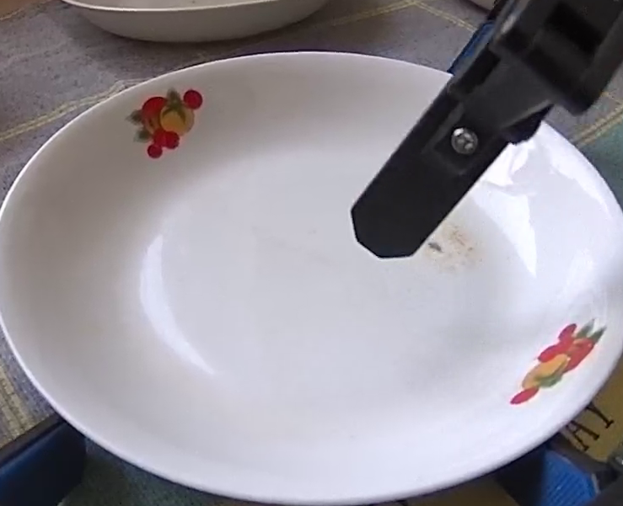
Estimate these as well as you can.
Estimate how far from the lens the point at (397, 383) is. Round it.
Answer:
Around 16 centimetres.
depth of the point at (378, 21)
Round it.
Answer:
Around 35 centimetres.
So how far away from us is the point at (41, 158) in this picture? Round it.
Answer:
Around 18 centimetres.
Camera-to-point at (378, 418) range? Round it.
Answer:
Around 15 centimetres.
How far does the camera sit from the point at (559, 156)? Round it.
Answer:
Around 20 centimetres.
Find the depth of the point at (1, 466). Round it.
Answer:
Around 10 centimetres.
Is the point at (184, 455) less than 28 centimetres away from where the picture was taken? True or false?
Answer:
True.
how far away is the point at (41, 158) from the point at (559, 156)
Round it.
Answer:
Around 17 centimetres.
